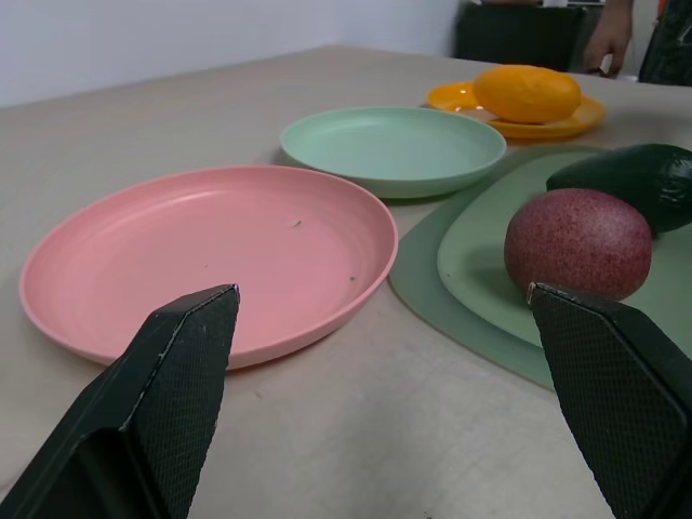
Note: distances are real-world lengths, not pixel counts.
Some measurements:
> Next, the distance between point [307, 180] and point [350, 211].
4.8 centimetres
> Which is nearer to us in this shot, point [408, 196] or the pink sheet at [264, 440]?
I can't answer that: there isn't a pink sheet in the photo.
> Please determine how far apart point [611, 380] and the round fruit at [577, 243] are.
12.5 centimetres
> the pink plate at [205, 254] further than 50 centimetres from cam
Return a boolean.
false
